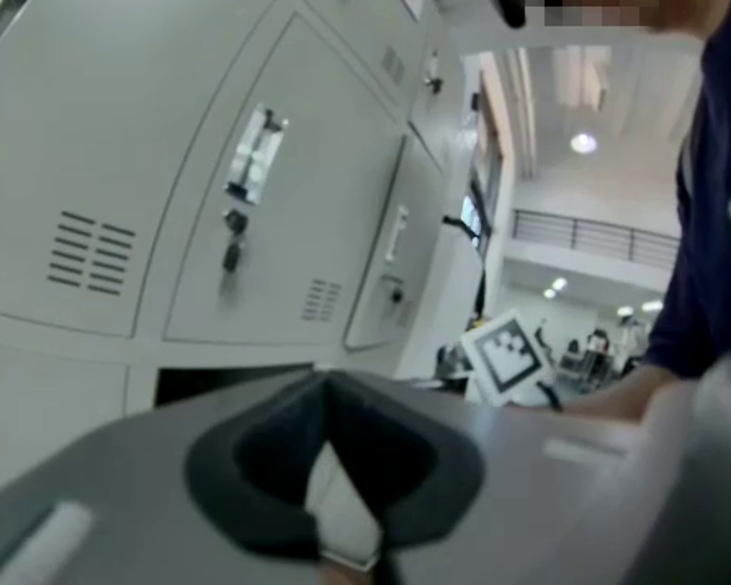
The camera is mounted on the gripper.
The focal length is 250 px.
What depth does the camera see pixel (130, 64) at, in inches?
3.4
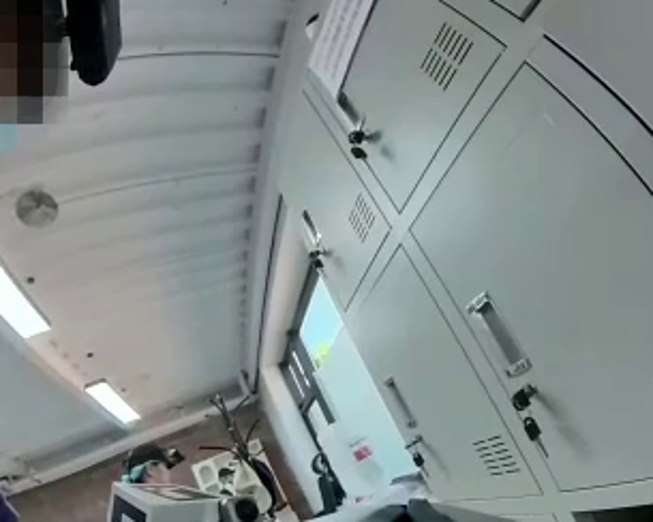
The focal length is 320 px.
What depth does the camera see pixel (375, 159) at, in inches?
20.2
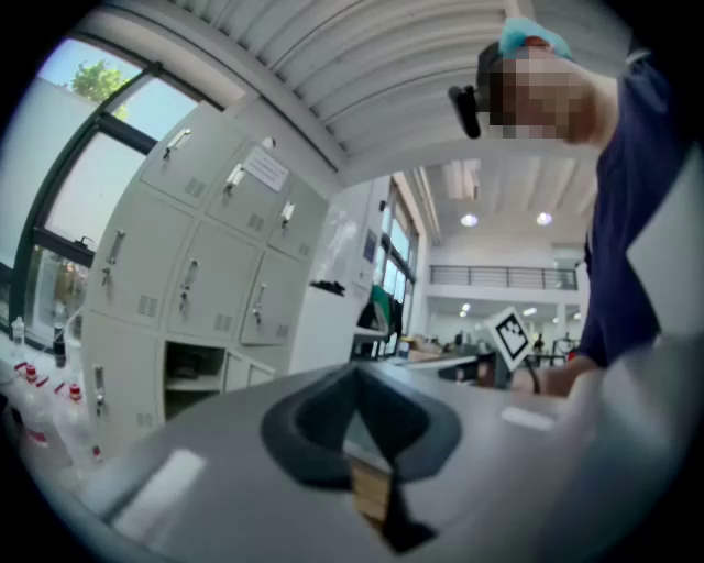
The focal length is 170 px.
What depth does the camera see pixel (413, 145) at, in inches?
46.7
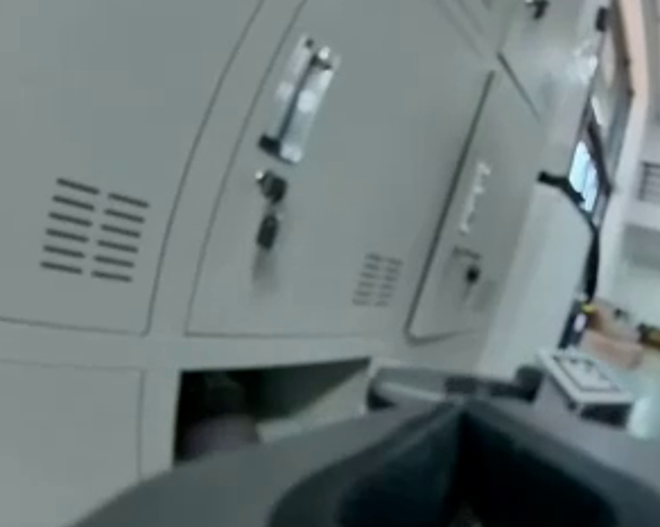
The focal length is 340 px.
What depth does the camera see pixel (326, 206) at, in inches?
13.4
